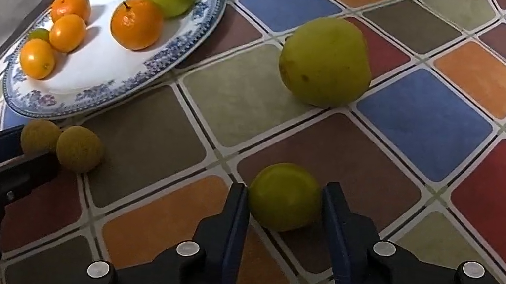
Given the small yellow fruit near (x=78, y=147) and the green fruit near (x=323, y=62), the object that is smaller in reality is the small yellow fruit.
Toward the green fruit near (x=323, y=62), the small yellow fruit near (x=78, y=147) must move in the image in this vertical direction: up.
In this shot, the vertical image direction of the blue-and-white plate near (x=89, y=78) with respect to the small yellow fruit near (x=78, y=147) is up.
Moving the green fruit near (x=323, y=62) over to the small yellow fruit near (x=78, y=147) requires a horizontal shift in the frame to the left.
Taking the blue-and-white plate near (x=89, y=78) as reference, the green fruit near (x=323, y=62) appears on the right side in the photo.
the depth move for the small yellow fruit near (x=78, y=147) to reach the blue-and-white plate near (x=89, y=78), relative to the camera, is farther
